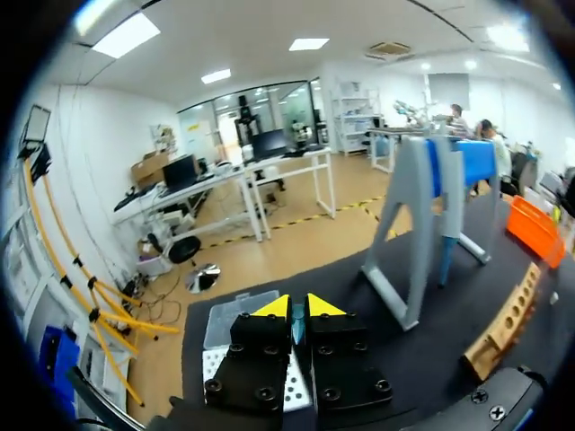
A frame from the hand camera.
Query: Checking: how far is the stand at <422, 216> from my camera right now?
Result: Looks like 0.2 metres.
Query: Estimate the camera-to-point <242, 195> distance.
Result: 3.0 metres or so.
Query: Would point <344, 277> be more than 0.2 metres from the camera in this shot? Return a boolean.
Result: true
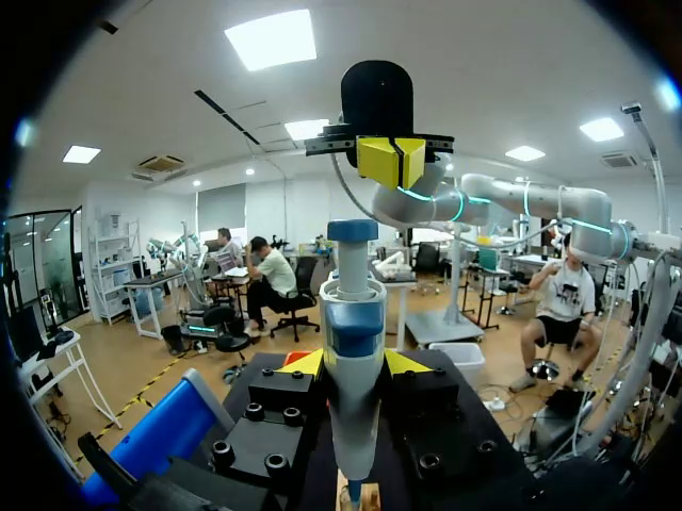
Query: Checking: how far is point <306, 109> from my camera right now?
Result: Looks like 2.1 metres.
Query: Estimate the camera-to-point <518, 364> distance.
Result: 1.5 metres or so.
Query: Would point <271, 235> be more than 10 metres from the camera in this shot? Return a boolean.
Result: false
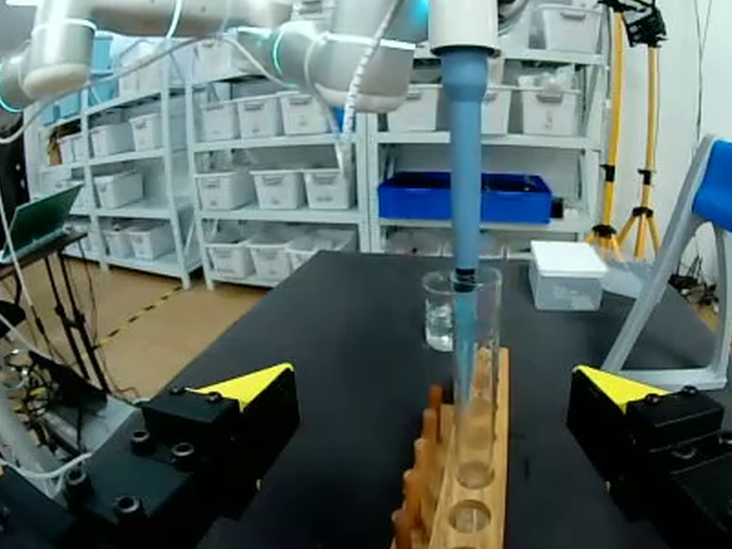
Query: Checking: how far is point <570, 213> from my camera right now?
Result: Looks like 1.8 metres.
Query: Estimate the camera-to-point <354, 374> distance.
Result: 0.4 metres or so.
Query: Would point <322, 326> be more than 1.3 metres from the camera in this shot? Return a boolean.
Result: false
